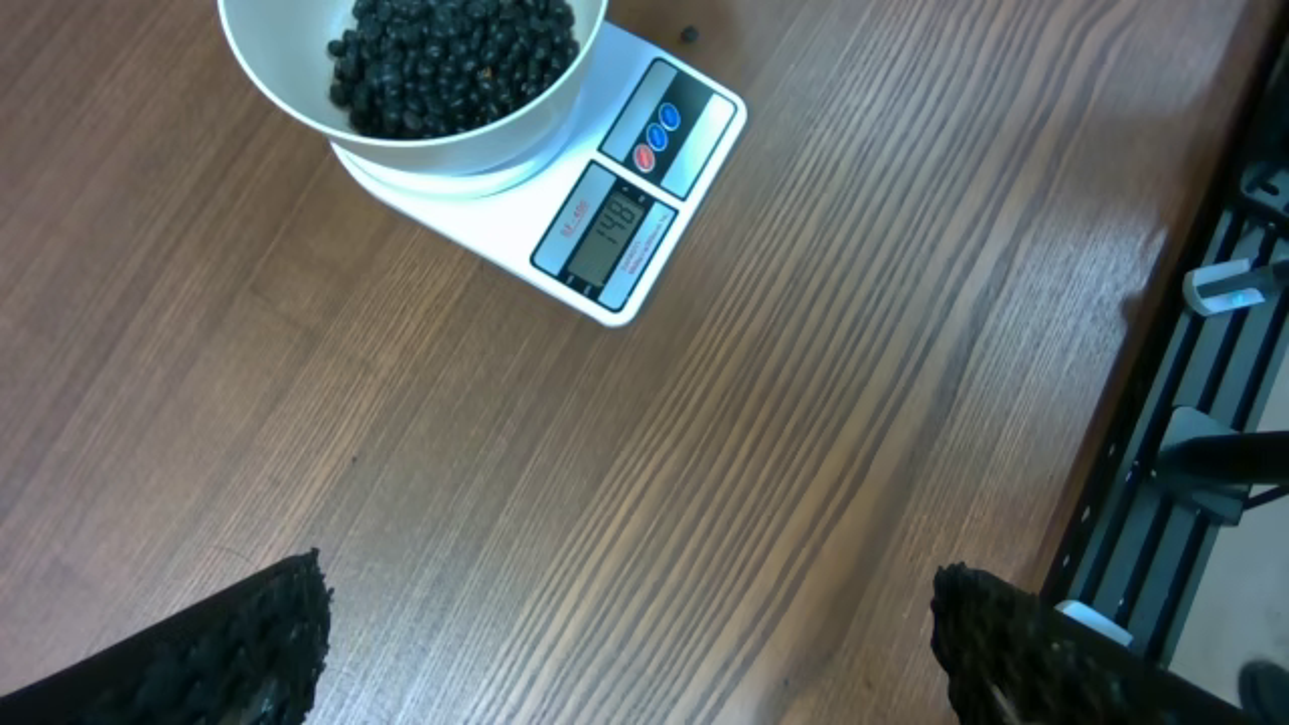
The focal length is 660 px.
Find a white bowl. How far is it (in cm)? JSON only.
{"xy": [278, 31], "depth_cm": 29.6}
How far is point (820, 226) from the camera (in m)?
0.376
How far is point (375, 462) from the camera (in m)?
0.341
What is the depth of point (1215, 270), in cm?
35.3
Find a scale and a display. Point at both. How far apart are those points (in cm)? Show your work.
Scale: pixel (575, 214), depth ≈ 34.6 cm
Display: pixel (615, 224), depth ≈ 35.1 cm
Gap across the image ≈ 2.1 cm
Depth gap = 35.1 − 34.6 = 0.5 cm
Straight-line distance = √(gap across the image² + depth gap²) = √(2.1² + 0.5²) = 2.2 cm
